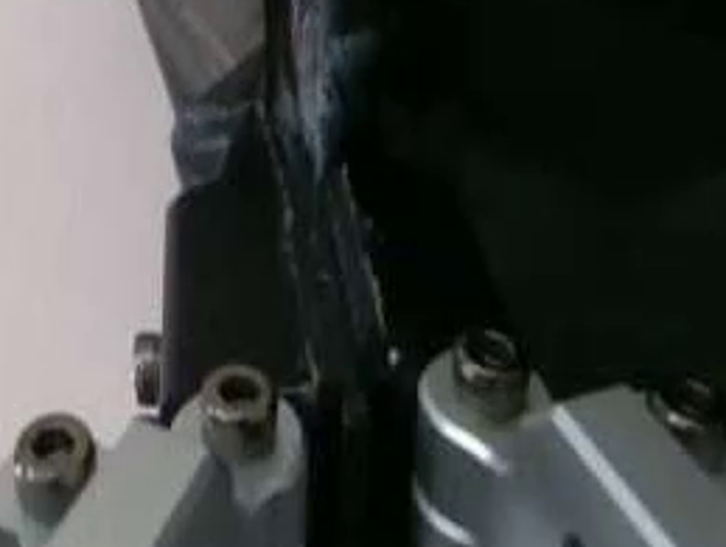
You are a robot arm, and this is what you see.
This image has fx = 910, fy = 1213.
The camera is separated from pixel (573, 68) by 16.8cm.
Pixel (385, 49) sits 13.3cm from the camera.
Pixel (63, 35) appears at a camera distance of 21.1cm.
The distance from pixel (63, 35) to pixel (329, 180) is 11.2cm.
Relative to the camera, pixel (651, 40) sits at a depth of 16.9cm.
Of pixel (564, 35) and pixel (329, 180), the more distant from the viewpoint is pixel (564, 35).
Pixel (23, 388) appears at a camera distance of 28.9cm.
